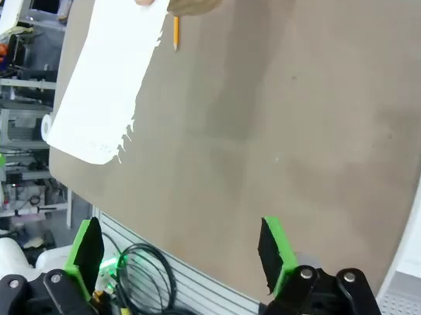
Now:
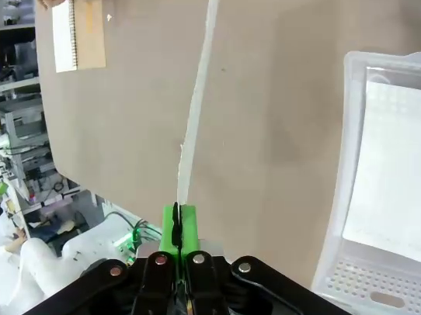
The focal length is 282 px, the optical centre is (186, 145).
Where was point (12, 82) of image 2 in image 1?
[17, 80]
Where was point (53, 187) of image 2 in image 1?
[30, 199]
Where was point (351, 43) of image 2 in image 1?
out of view
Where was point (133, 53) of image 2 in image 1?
[188, 51]
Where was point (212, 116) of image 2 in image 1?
[271, 128]
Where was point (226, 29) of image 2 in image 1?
[304, 40]
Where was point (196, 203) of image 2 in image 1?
[226, 226]
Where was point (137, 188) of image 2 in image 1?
[151, 202]
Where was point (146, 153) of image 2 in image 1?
[175, 163]
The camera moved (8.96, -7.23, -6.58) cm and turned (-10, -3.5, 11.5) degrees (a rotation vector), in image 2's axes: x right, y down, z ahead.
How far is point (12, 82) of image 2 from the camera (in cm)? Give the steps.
In image 1: (17, 80)
Lens distortion: too large to triangulate
Depth: about 197.1 cm
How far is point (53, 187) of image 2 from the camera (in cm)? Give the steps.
In image 1: (30, 199)
Lens distortion: too large to triangulate
Depth: about 301.7 cm
